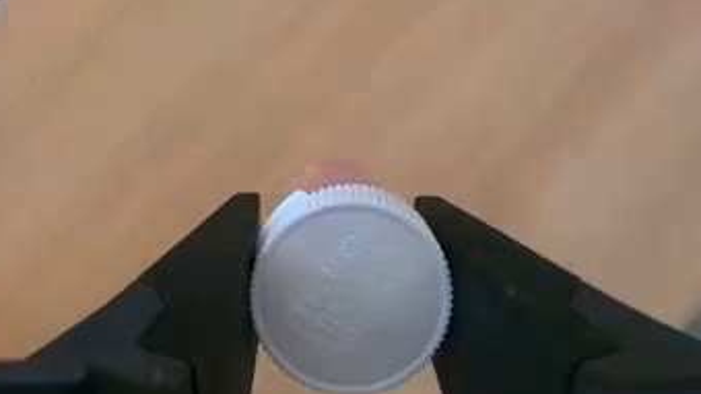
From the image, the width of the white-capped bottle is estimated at one inch.
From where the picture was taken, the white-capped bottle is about three inches away.
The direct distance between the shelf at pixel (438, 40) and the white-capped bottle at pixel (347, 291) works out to four inches.
